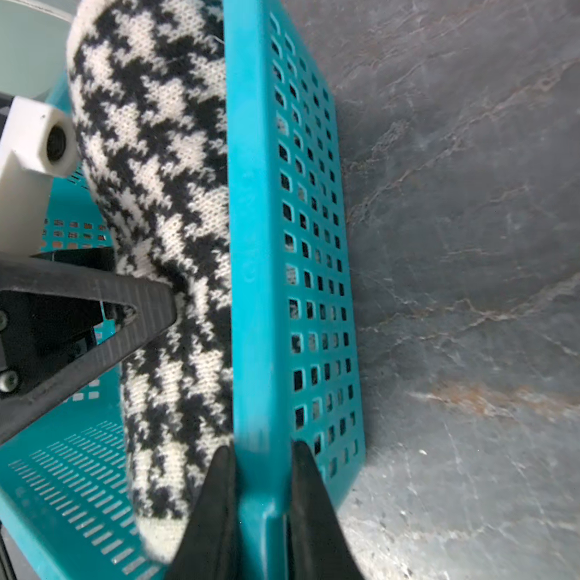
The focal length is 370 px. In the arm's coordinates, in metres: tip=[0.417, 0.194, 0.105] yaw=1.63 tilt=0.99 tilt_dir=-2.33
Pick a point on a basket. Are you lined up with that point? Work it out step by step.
Basket: at (52, 479)
Spot straight below the gripper: (422, 409)
Gap right in the image ≈ -0.157 m
Gap up in the image ≈ -0.042 m
Image right, in the arm's axes = (cos(yaw), sin(yaw)) = (cos(1.63), sin(1.63)) = (-0.059, 0.998)
Image up, in the arm's axes = (-sin(yaw), cos(yaw)) = (-0.998, -0.059)
Move = gap right × image right + gap up × image up = -0.157 × (-0.059, 0.998) + (-0.042) × (-0.998, -0.059) = (0.051, -0.154) m
New position = tip + move = (0.417, 0.194) + (0.051, -0.154) = (0.468, 0.040) m
Distance to move = √(0.051² + (-0.154)²) = 0.162 m
Lined up (within 0.02 m)? 0.162 ≥ 0.02, so no
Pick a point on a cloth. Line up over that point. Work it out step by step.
Cloth: at (147, 45)
Spot straight below the gripper: (422, 409)
Gap right in the image ≈ -0.053 m
Gap up in the image ≈ 0.136 m
Image right, in the arm's axes = (cos(yaw), sin(yaw)) = (cos(1.63), sin(1.63)) = (-0.059, 0.998)
Image up, in the arm's axes = (-sin(yaw), cos(yaw)) = (-0.998, -0.059)
Move = gap right × image right + gap up × image up = -0.053 × (-0.059, 0.998) + 0.136 × (-0.998, -0.059) = (-0.133, -0.061) m
New position = tip + move = (0.417, 0.194) + (-0.133, -0.061) = (0.284, 0.133) m
Distance to move = √((-0.133)² + (-0.061)²) = 0.146 m
Already lined up (within 0.02 m)? 0.146 ≥ 0.02, so no
